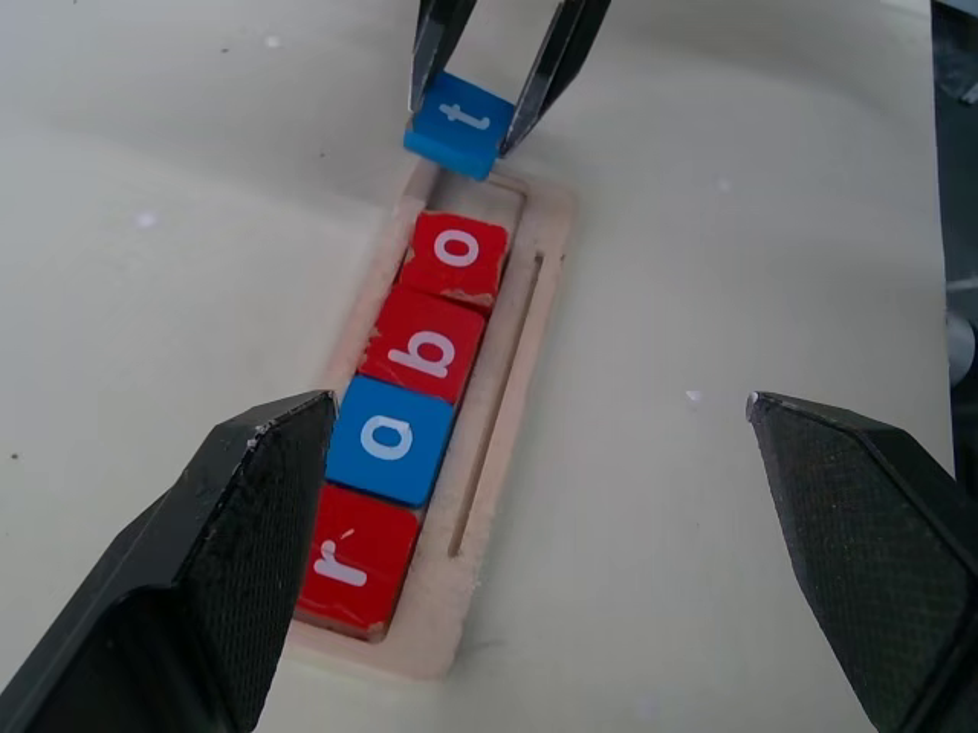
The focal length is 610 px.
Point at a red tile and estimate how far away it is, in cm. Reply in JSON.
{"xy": [422, 347], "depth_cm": 18.2}
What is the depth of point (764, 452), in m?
0.099
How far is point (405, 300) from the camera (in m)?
0.187
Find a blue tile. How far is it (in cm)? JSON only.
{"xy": [391, 431], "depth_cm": 17.1}
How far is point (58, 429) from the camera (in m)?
0.160
